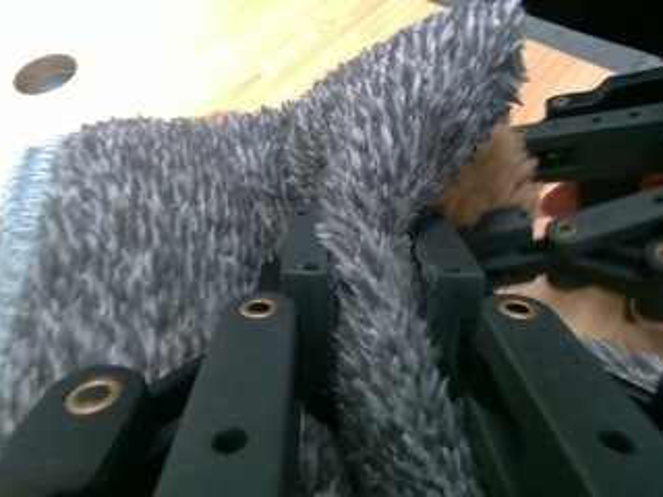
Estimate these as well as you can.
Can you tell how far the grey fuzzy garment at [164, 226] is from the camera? Along the camera's viewing axis, the grey fuzzy garment at [164, 226] is 111 millimetres out.
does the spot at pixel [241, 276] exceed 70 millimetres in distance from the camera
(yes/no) Yes.
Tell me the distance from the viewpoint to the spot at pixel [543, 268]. The spot at pixel [543, 268] sits 134 millimetres from the camera.
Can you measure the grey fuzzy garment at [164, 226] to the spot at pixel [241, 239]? The actual distance between the grey fuzzy garment at [164, 226] and the spot at pixel [241, 239] is close to 19 millimetres.
